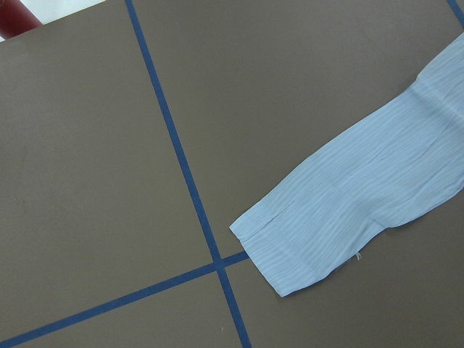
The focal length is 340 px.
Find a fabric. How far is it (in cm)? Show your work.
Position in the image: (394, 166)
Endpoints: (344, 131), (414, 218)
Apparent size = √((414 - 344)² + (218 - 131)²) = 112 px
True size ≈ 12.8 cm
Depth = focal length · true size / apparent size = 340 · 12.8 / 112 = 38.9 cm
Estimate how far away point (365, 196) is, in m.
0.392
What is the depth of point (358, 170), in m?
0.400
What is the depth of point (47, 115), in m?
0.449
